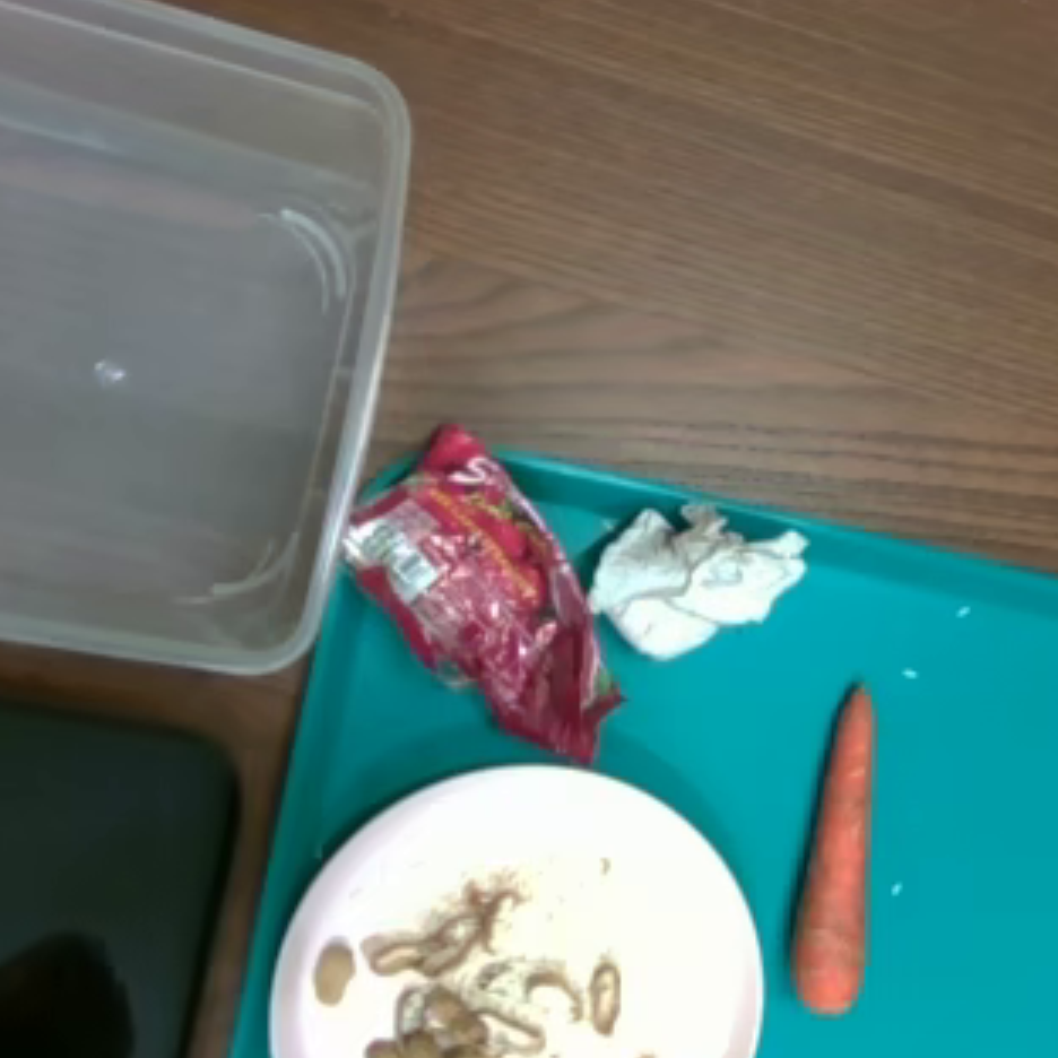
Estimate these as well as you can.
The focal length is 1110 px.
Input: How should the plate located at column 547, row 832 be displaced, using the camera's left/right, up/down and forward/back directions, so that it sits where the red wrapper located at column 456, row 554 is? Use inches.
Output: left: 1.2 inches, up: 4.2 inches, back: 0.9 inches
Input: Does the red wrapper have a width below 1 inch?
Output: no
